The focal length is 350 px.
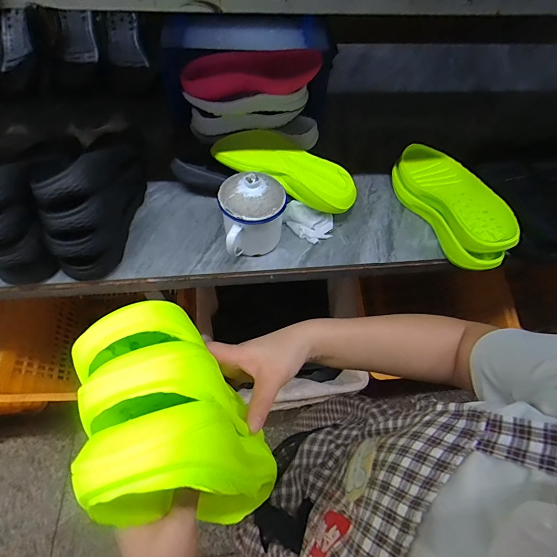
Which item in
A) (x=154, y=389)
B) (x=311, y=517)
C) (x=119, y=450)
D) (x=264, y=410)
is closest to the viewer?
(x=119, y=450)

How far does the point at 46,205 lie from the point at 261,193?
11.49 inches

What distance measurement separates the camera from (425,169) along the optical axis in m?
0.706

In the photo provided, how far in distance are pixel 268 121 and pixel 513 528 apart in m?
0.671

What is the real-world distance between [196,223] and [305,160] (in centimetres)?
23.0

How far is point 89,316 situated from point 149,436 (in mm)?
1130

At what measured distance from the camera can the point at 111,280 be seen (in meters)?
0.571

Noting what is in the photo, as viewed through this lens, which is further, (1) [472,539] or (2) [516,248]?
(2) [516,248]

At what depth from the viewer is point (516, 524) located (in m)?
0.201

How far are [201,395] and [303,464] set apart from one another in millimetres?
325

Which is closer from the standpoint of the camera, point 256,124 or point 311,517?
point 311,517

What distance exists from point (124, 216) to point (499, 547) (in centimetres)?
61.5

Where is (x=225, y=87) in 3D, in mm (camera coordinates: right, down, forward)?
(-95, -346, 626)

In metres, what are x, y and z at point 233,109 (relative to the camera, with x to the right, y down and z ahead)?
(-0.083, -0.314, 0.642)

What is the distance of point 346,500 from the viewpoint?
32.1cm

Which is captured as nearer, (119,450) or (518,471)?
(119,450)

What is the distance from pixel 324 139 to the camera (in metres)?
0.819

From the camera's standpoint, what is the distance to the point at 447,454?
0.794ft

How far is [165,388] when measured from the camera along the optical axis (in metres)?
0.202

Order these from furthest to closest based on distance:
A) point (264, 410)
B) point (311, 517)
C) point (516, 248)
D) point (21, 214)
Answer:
point (516, 248)
point (21, 214)
point (311, 517)
point (264, 410)

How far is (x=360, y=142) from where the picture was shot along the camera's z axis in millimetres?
1178

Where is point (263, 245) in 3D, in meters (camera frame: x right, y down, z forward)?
(-0.027, -0.058, 0.611)

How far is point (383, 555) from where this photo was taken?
0.225 meters
